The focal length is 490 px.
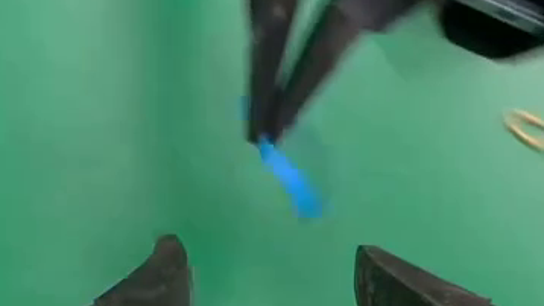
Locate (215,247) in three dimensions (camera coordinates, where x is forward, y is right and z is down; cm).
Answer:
(26.6, -3.2, 5.2)

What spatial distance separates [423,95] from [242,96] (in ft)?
0.501

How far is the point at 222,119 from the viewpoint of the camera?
0.330 m

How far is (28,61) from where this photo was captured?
31.5 cm

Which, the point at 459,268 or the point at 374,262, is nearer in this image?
the point at 374,262

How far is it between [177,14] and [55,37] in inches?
3.80

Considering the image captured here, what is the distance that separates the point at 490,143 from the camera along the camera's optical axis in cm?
39.0

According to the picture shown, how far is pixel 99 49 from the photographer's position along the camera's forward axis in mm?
340

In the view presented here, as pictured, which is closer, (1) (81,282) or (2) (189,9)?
(1) (81,282)

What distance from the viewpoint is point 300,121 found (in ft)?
1.144

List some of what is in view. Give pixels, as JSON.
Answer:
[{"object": "blue band", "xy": [287, 178]}]

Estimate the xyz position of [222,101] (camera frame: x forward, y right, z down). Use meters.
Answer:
(0.340, -0.035, -0.035)

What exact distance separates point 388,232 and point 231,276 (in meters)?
0.106

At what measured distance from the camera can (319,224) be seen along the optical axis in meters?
0.296

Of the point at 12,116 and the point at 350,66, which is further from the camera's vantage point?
the point at 350,66

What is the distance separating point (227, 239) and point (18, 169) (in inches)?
4.80

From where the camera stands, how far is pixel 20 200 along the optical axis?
0.251 m

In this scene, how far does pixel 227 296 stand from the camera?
0.249 m
